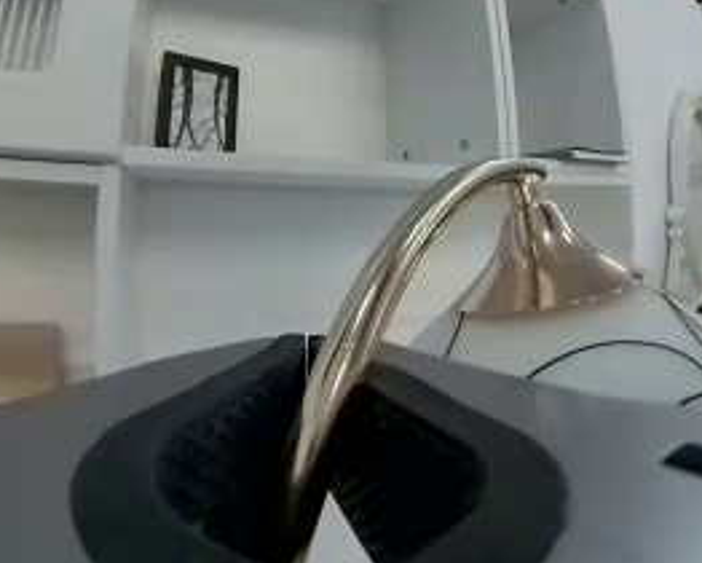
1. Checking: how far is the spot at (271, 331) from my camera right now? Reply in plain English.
The spot at (271, 331) sits 620 millimeters from the camera.
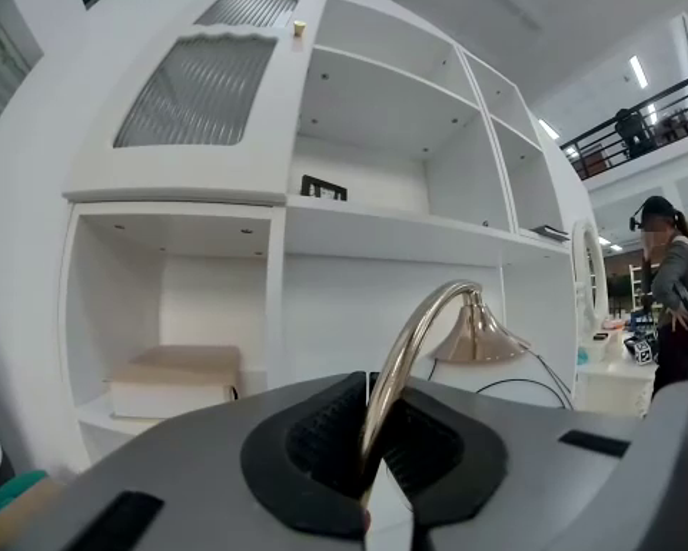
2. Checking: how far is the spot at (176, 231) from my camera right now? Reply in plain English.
The spot at (176, 231) sits 259 millimeters from the camera.
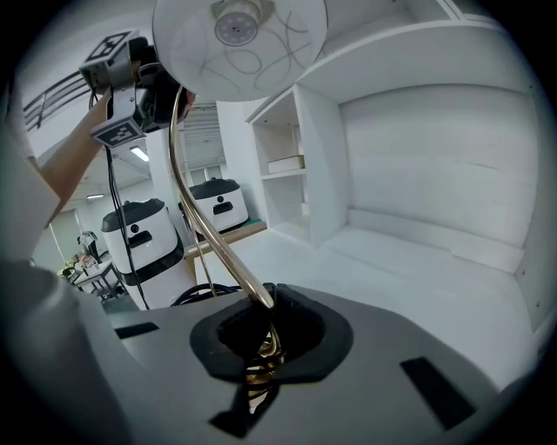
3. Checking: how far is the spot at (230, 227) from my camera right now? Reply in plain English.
The spot at (230, 227) sits 1081 millimeters from the camera.
